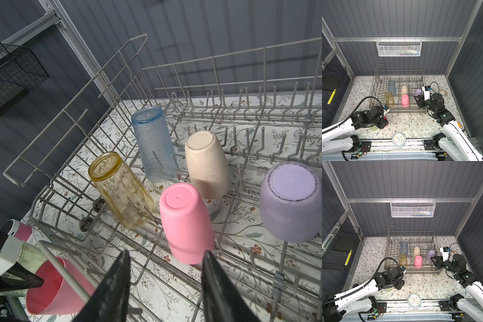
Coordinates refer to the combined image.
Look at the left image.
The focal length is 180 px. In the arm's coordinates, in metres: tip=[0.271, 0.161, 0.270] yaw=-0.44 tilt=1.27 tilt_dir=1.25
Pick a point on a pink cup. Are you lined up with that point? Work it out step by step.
Pink cup: at (185, 223)
Going straight down, the gripper lands at: (229, 315)
Gap right in the picture ≈ -0.020 m
Gap up in the picture ≈ 0.081 m
Picture right, in the arm's axes = (cos(yaw), sin(yaw)) = (cos(-0.44), sin(-0.44)) = (0.905, -0.426)
Picture up, in the arm's axes = (-sin(yaw), cos(yaw)) = (0.426, 0.905)
Move = gap right · picture right + gap up · picture up = -0.020 · (0.905, -0.426) + 0.081 · (0.426, 0.905) = (0.016, 0.082) m
New position = tip + move = (0.271, 0.161) + (0.016, 0.082) = (0.287, 0.243) m
Distance to move = √(0.016² + 0.082²) = 0.084 m
Lined up (within 0.02 m)? 0.084 ≥ 0.02, so no
